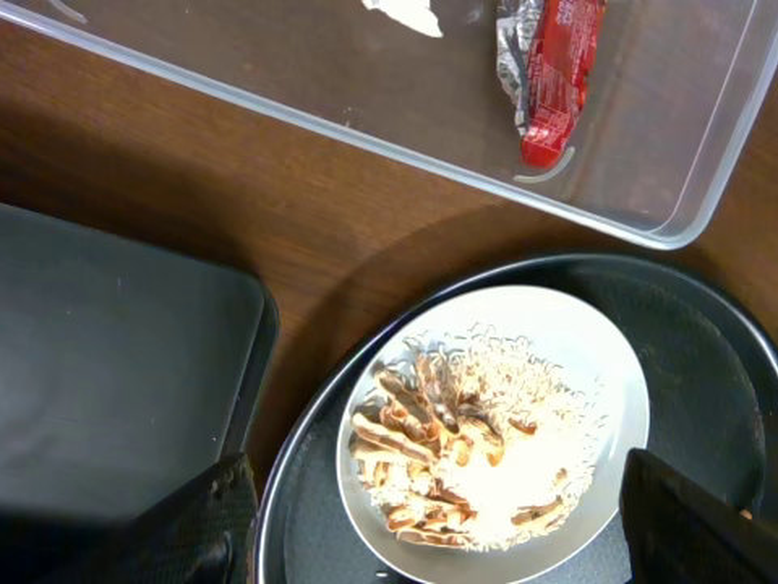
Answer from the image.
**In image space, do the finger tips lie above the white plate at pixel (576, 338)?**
no

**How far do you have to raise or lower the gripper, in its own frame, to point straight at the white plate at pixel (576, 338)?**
down 8.9 centimetres

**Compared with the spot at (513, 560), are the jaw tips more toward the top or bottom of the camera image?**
top

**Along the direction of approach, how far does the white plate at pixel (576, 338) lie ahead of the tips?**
19.7 centimetres

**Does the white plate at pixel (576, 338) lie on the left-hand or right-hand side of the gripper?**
right

